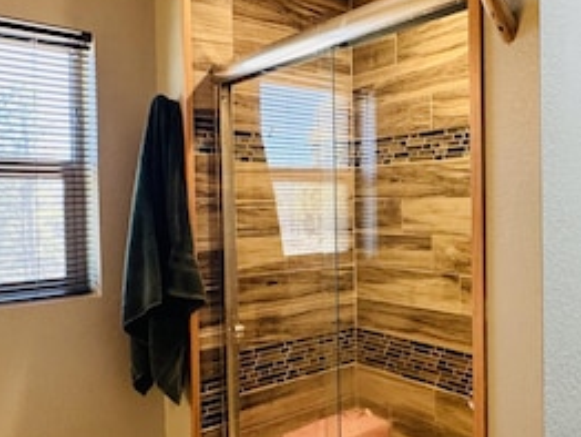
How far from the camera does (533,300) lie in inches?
34.0

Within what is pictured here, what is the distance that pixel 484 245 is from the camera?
3.10ft

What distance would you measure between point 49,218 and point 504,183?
148cm

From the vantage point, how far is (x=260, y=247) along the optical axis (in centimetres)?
200

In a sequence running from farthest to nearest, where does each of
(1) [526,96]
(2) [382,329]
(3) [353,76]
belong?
(2) [382,329], (3) [353,76], (1) [526,96]

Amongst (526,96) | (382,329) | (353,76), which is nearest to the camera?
(526,96)

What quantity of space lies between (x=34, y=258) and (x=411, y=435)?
146 cm

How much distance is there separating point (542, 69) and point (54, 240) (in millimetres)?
1573

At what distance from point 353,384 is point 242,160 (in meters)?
0.93

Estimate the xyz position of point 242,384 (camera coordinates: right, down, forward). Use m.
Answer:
(-0.14, 0.58, 2.01)

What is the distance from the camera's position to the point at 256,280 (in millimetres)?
2009

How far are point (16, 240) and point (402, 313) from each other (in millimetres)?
1296

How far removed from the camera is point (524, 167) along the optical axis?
2.85 feet

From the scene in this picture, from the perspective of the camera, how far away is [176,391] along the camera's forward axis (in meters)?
1.90

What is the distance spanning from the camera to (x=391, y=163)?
2040 mm

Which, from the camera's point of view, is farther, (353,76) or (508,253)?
(353,76)

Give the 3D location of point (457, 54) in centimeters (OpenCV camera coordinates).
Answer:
(55, -53, 174)

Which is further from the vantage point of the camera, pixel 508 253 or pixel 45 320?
pixel 45 320

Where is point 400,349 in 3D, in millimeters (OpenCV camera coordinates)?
(443, 505, 2129)

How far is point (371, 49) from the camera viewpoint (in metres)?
1.70

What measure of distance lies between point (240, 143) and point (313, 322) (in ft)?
2.25

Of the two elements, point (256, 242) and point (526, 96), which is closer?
point (526, 96)

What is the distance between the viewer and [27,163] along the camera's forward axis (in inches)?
73.1
